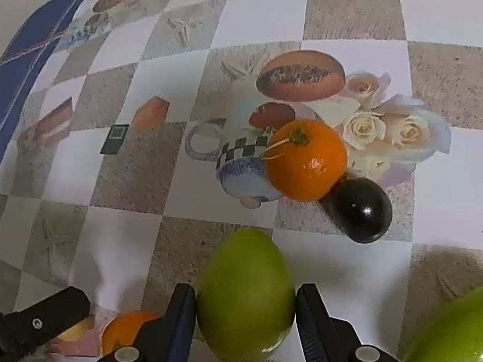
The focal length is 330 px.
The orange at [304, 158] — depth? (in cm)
13.2cm

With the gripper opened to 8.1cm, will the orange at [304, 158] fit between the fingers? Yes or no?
Yes

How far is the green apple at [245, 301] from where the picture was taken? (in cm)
10.7cm

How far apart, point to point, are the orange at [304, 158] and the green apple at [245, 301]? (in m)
0.062m

